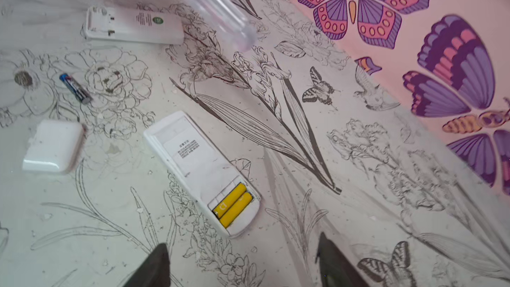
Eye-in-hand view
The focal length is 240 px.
Reading the picture as a north-up map, is the black battery at pixel (75, 88) further north than the remote?
yes

Someone faces the lens and wants the black battery at pixel (75, 88). Starting from the remote, which way should they reach, their right or left?
right

Which way would a fan aimed from the black battery at pixel (75, 88) at the remote push the air, right or left as seen by the camera?
right

Suppose the wrist-camera picture is spun 180 degrees. Of the remote or the black battery at pixel (75, 88), which ends up closer to the image's top?
the remote

Would shoving the white cover at pixel (54, 147) rightward bring it closer to the middle of the picture?
yes

